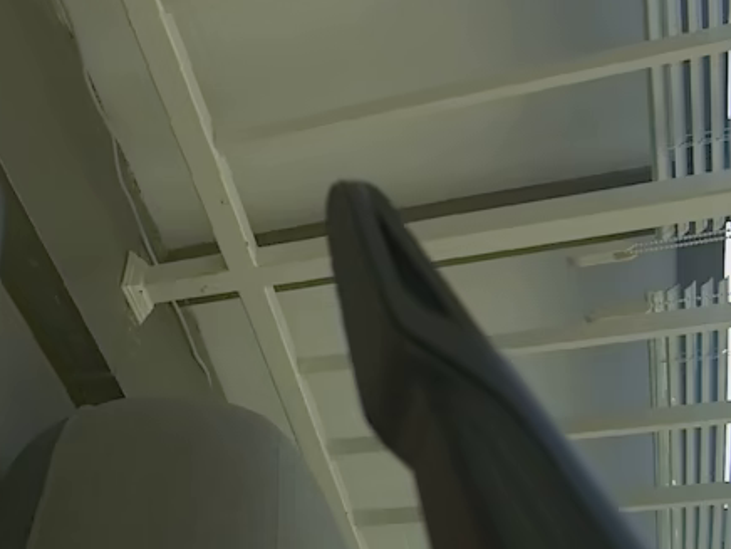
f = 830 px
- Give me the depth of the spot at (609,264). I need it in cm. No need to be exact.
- 119 cm
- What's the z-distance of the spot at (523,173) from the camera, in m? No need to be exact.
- 1.19 m
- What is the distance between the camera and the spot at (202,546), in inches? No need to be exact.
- 26 in
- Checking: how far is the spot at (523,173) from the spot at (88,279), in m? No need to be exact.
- 0.61 m
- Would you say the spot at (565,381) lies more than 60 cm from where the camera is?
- yes
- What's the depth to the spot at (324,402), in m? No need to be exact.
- 1.31 m
